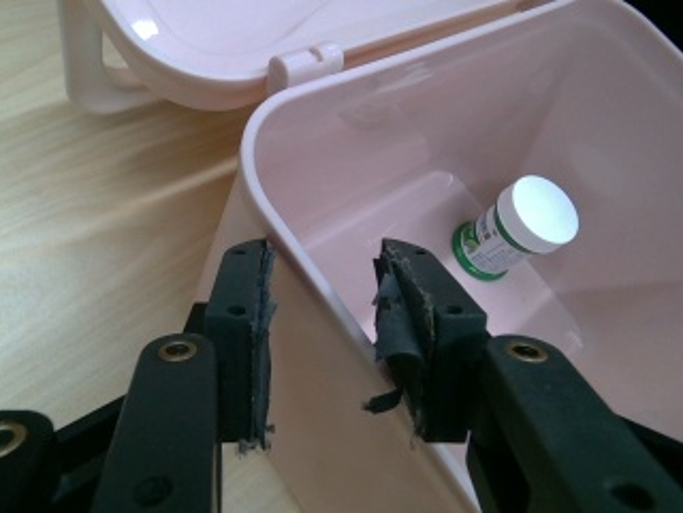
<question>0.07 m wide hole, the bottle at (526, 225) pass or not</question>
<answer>Yep.</answer>
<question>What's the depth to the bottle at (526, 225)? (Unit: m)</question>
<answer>0.228 m.</answer>
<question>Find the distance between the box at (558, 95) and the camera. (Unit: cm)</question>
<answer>23.7 cm.</answer>
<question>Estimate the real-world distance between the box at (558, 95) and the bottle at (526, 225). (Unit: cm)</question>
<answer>7.2 cm.</answer>
